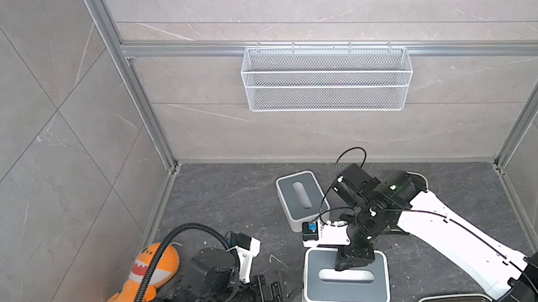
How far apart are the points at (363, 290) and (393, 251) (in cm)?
29.1
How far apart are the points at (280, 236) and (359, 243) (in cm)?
42.0
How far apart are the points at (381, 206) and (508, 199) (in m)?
0.805
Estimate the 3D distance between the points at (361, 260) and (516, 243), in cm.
61.2
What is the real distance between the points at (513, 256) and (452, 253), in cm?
8.0
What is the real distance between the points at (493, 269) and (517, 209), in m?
0.815
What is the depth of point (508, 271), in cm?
47.2
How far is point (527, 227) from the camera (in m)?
1.119
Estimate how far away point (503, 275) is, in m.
0.468
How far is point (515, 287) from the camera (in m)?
0.457
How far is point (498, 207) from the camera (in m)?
1.116
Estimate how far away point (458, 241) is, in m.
0.500
